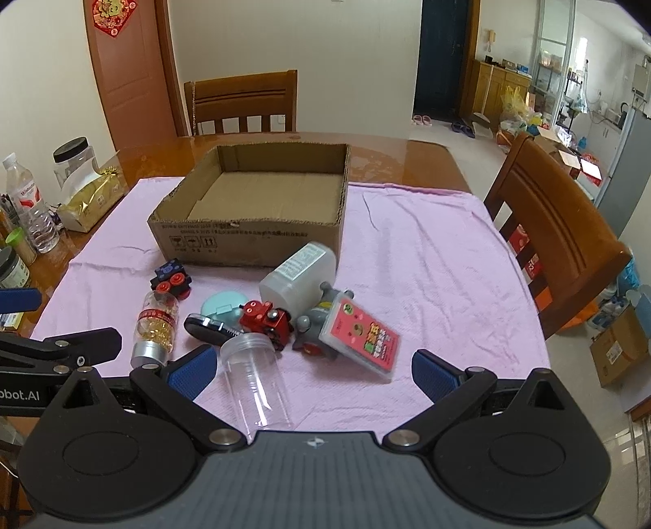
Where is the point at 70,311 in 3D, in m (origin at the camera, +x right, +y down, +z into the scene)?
(-0.363, 0.048, 0.340)

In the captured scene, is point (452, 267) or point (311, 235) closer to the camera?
point (311, 235)

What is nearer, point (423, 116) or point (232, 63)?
point (232, 63)

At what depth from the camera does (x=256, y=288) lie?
370 millimetres

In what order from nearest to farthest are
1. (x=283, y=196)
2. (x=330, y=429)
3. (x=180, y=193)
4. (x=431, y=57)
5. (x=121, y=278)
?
(x=330, y=429)
(x=121, y=278)
(x=180, y=193)
(x=283, y=196)
(x=431, y=57)

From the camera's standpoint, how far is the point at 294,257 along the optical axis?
1.044ft

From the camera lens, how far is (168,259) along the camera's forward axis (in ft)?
1.30

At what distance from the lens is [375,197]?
49.9 cm

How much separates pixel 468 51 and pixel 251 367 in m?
4.22

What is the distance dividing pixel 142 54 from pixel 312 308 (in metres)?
2.24

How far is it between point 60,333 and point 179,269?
0.711ft

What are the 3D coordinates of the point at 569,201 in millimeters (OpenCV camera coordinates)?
(429, -132, 363)

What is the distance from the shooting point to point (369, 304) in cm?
35.1

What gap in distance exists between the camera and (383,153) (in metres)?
0.63

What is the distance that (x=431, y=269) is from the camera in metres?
0.38

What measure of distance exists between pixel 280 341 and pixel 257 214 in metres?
0.23

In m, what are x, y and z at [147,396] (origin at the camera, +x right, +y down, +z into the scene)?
(-0.046, 0.033, 0.070)

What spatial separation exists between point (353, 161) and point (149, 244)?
429 mm

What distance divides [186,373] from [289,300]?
188mm

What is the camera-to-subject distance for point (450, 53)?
2779 mm

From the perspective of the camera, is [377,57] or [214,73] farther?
[214,73]

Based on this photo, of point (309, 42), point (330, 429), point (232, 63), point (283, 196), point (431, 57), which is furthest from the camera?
point (431, 57)

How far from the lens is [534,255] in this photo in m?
0.47
